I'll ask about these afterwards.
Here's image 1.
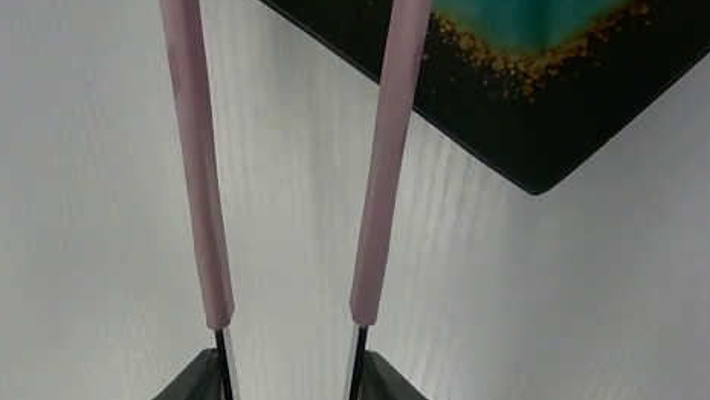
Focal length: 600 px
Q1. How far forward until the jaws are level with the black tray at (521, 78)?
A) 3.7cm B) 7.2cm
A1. B

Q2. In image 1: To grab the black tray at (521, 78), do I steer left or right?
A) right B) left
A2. A

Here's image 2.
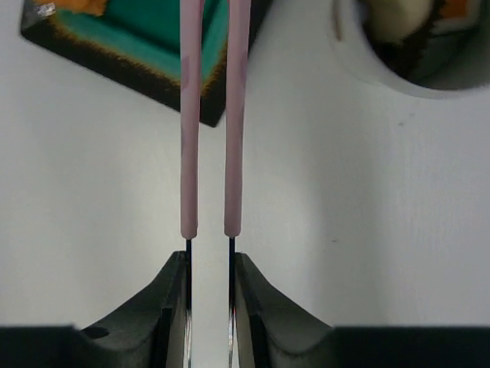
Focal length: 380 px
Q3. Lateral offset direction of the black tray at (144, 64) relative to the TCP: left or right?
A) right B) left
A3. B

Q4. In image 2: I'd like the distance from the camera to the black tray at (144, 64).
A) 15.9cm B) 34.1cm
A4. B

